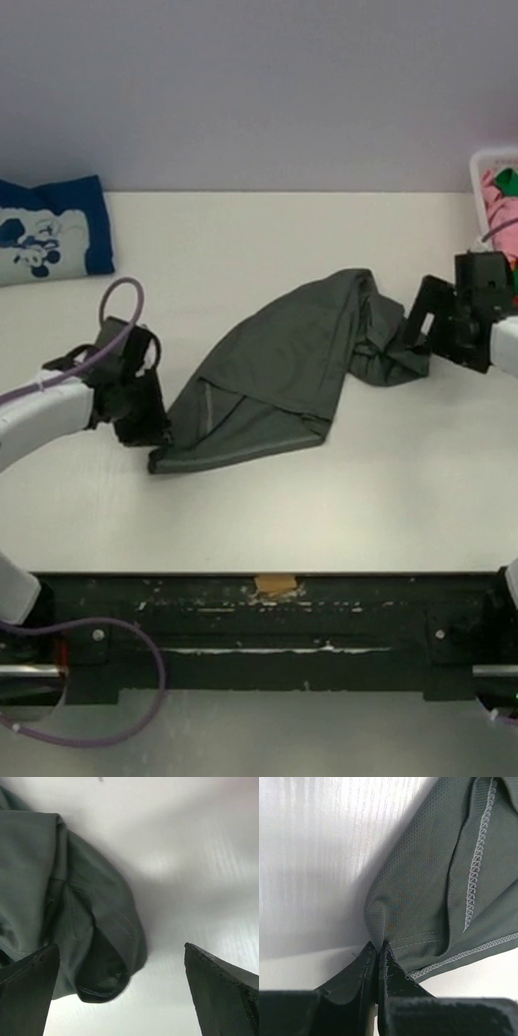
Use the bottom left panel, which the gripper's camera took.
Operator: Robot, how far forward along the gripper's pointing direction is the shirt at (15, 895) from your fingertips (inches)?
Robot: 1 inch.
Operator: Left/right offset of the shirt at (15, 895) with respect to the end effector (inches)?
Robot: Left 3 inches.
